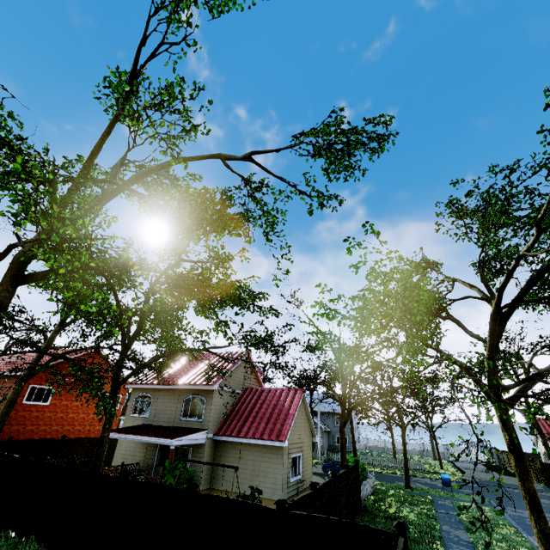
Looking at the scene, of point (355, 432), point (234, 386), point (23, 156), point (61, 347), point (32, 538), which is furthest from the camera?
point (355, 432)

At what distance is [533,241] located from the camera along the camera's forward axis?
811 centimetres

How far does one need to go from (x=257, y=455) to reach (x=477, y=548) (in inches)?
448

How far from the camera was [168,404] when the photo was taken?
803 inches

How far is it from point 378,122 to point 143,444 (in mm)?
25619

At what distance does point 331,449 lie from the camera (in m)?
46.2

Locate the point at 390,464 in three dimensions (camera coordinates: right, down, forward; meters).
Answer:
(15.22, 24.96, 36.22)

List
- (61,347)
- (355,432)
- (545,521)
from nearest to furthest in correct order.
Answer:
(545,521), (61,347), (355,432)

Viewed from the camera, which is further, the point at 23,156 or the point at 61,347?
the point at 61,347

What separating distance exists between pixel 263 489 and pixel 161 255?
15.2 m

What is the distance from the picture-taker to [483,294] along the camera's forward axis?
11.1 metres

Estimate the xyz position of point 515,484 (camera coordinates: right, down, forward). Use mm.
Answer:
(25753, 22436, 29484)

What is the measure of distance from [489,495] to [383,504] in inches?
517

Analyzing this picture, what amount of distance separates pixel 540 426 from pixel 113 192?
50614 millimetres

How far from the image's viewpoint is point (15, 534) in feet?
34.4

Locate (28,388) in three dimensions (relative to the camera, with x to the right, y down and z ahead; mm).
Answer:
(-20326, 9401, 22703)

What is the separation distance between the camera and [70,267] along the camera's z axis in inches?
405

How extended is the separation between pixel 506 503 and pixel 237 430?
21.8 m

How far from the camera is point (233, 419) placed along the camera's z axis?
19547 mm

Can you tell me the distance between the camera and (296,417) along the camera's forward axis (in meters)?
19.6

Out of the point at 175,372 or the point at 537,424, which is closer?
the point at 175,372

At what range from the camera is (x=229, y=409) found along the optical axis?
2055cm

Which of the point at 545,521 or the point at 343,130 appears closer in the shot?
the point at 545,521
